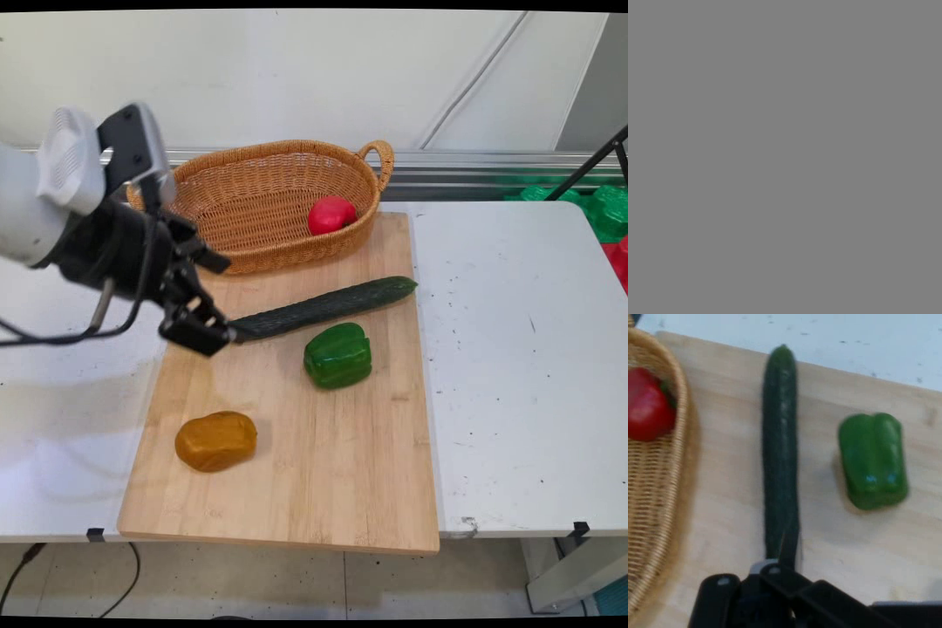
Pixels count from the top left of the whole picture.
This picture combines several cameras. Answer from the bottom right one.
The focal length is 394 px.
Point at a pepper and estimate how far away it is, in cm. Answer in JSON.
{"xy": [873, 460], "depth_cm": 35.4}
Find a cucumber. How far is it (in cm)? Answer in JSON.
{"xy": [780, 452], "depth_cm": 40.0}
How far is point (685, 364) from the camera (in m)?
0.52
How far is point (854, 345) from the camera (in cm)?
48.4
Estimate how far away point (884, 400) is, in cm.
44.6
